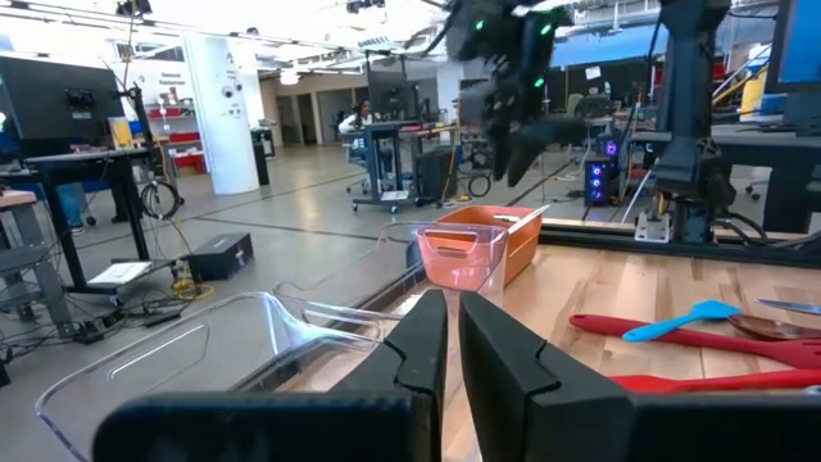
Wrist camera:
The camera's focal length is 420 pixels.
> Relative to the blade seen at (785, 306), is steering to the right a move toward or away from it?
toward
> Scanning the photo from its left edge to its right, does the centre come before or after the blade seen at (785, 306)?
before
